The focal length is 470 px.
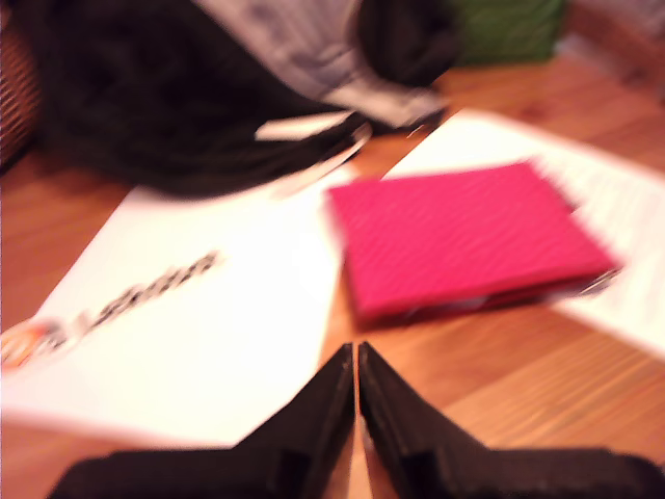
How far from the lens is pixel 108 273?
1.205ft

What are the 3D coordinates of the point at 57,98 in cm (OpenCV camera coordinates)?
(-24.3, -13.5, 40.7)

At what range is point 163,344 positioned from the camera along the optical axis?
325mm

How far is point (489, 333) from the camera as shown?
0.34 m

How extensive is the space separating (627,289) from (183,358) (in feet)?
1.09

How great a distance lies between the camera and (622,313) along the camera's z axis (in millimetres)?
347

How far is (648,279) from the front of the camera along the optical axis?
1.214 feet

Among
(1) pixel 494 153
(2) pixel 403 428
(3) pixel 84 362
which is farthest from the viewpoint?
(1) pixel 494 153

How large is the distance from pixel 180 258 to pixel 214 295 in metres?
0.05

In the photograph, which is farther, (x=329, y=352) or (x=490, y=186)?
(x=490, y=186)

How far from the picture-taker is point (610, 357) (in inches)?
12.70

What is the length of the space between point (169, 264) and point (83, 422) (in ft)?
0.43

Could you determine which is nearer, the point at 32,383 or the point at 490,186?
the point at 32,383

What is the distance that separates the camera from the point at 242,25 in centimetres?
46.7

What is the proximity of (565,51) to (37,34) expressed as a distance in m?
0.62

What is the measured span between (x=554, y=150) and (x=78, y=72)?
0.45m

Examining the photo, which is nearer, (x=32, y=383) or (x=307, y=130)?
(x=32, y=383)

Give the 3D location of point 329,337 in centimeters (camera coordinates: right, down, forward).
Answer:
(-0.7, 5.8, 33.1)

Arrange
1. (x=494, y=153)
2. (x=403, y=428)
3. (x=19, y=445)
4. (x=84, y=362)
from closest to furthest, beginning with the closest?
(x=403, y=428), (x=19, y=445), (x=84, y=362), (x=494, y=153)

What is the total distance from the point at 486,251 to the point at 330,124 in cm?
22.8

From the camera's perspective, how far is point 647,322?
1.122 feet

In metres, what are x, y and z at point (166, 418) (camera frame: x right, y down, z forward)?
(-0.106, 0.100, 0.290)

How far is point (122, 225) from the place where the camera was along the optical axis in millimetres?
404
